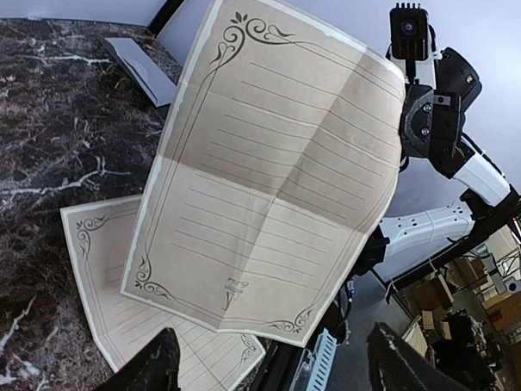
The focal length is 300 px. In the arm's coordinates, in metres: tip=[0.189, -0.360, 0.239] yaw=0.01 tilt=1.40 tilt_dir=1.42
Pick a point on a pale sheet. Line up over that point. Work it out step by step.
Pale sheet: pixel (272, 180)
Going straight down, the gripper lands at: (102, 390)
Gap right in the picture ≈ 0.016 m
Gap up in the picture ≈ 0.126 m
Picture right, in the arm's axes = (cos(yaw), sin(yaw)) = (cos(0.01), sin(0.01)) = (1.000, 0.010)
Picture up, in the arm's axes = (-sin(yaw), cos(yaw)) = (-0.010, 1.000)
Move = gap right × picture right + gap up × picture up = 0.016 × (1.000, 0.010) + 0.126 × (-0.010, 1.000) = (0.015, 0.126) m
Goal = tip + move = (0.189, -0.360) + (0.015, 0.126) = (0.204, -0.234) m
Distance to move = √(0.015² + 0.126²) = 0.127 m
Lined up to begin with (within 0.02 m)? 0.127 ≥ 0.02, so no
